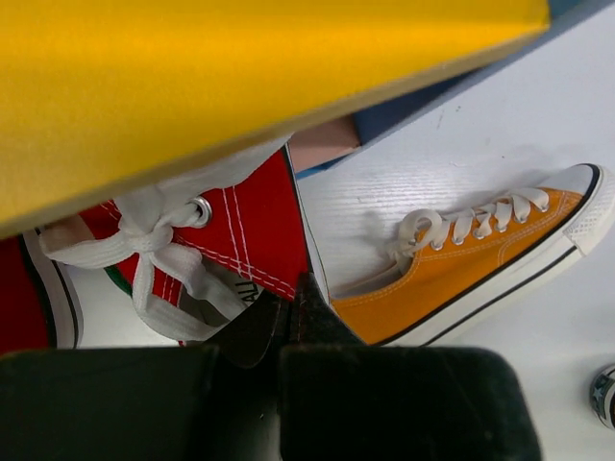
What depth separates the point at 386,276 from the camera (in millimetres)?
339

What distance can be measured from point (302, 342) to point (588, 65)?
1.363 feet

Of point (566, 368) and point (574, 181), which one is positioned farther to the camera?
point (566, 368)

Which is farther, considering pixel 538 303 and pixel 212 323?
pixel 538 303

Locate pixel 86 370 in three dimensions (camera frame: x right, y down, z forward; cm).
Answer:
(-2.0, 1.2, 3.3)

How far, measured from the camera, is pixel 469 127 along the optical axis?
0.34 metres

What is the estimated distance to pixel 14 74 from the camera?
51 millimetres

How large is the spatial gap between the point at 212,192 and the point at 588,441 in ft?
1.51

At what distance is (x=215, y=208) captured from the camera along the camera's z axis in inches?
4.83

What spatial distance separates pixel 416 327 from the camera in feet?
0.91

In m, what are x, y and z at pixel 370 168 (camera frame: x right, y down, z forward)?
(0.054, -0.060, 0.336)

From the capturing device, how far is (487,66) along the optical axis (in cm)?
7.6

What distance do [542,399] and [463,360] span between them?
0.42 meters

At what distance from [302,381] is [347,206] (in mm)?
308

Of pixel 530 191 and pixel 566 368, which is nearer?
pixel 530 191

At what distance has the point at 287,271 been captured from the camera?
13.0 cm

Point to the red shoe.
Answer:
[245,226]

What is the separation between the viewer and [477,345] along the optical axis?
35.7 centimetres

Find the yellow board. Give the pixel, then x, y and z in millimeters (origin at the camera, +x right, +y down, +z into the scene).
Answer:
(240, 77), at (-10, -23, 54)
